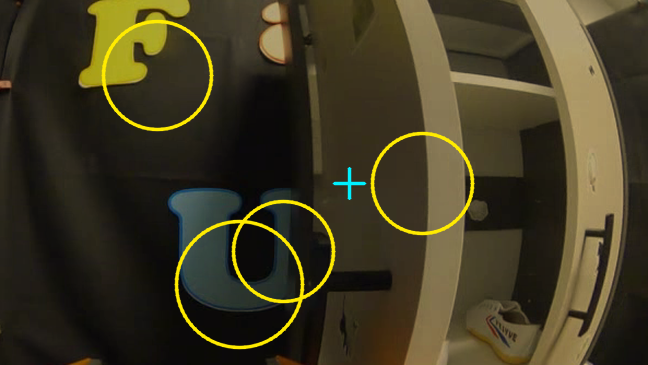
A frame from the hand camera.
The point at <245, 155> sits 79.4 cm from the camera.
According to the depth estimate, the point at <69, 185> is 64.2 cm from the camera.
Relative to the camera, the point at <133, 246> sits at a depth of 69.3 cm.
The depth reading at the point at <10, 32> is 61.0 cm.
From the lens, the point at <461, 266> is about 66.6 cm away.
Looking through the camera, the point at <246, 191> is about 78.7 cm away.
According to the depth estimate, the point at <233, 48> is 81.3 cm from the camera.
